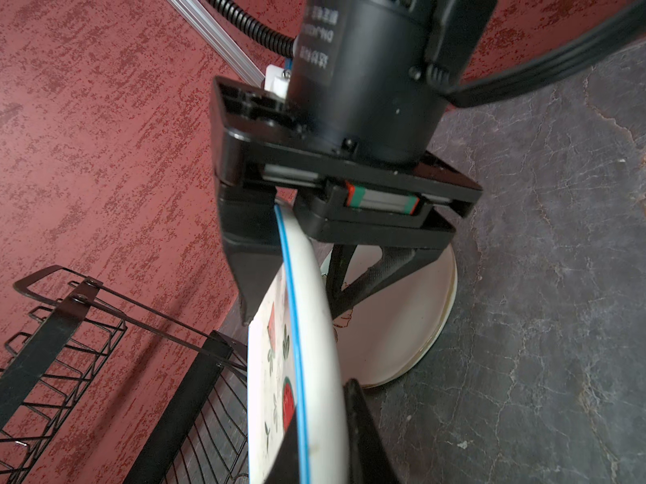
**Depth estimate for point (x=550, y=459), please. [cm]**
16.2 centimeters

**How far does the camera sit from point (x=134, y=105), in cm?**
53.1 centimeters

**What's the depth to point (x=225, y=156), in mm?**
73 millimeters

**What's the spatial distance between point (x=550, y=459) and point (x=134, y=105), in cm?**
72.2 centimeters

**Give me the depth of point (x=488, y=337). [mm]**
221 millimeters

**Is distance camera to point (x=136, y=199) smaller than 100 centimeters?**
yes

